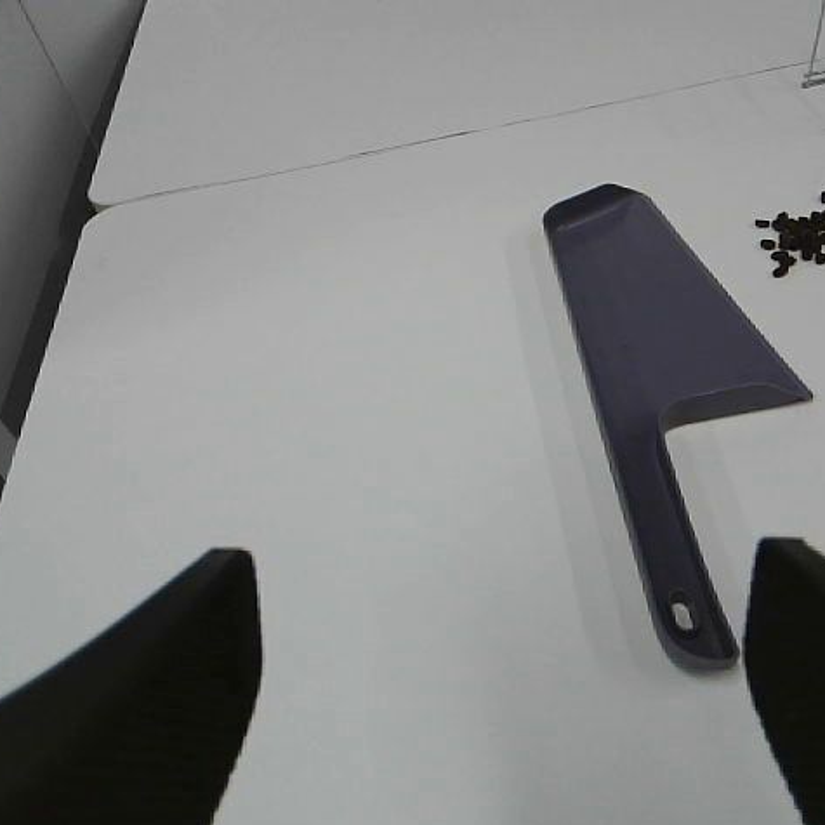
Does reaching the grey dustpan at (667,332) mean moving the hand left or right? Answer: I'd say right.
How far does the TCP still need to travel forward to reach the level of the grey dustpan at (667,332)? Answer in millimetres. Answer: 359 millimetres or so.
